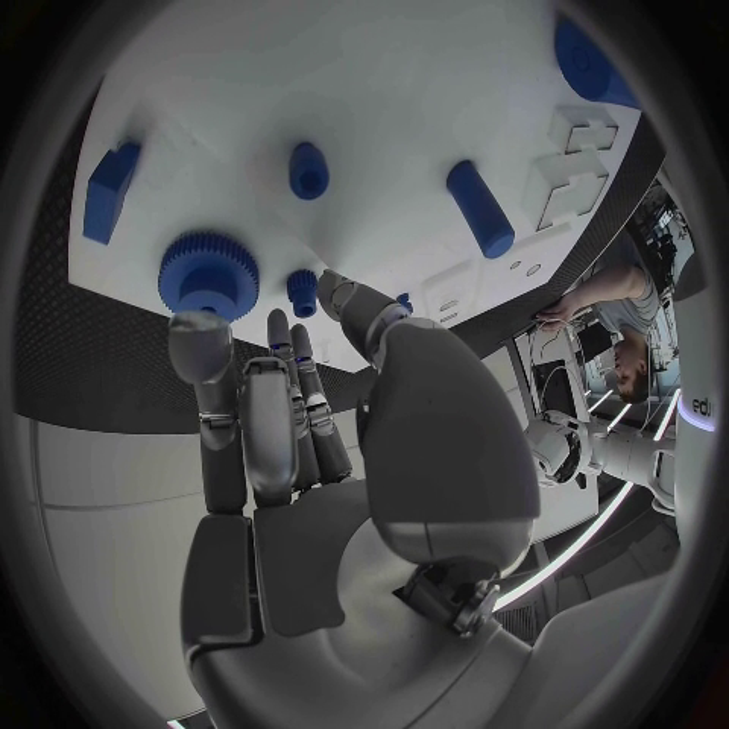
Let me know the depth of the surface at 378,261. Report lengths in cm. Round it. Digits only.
14
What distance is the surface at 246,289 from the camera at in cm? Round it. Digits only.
11
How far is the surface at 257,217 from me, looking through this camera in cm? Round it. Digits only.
8
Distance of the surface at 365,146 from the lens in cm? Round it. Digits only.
7
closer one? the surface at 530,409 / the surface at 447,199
surface at 447,199
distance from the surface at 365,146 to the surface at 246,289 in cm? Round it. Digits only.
9
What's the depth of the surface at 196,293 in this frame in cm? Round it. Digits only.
8
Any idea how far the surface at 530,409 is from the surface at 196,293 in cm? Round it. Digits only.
104
